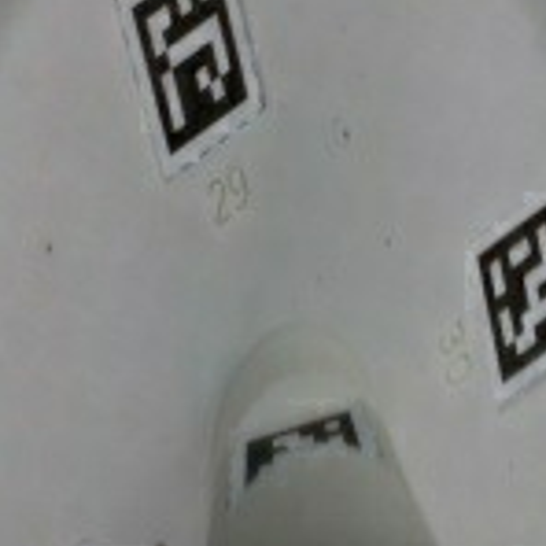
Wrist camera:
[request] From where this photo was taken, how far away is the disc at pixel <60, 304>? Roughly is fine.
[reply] Roughly 14 cm from the viewpoint.
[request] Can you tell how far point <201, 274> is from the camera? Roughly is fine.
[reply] The camera is 14 cm from point <201, 274>.
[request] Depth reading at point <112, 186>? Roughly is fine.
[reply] 14 cm or so.
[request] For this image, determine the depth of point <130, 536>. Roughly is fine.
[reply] Somewhere near 15 cm.
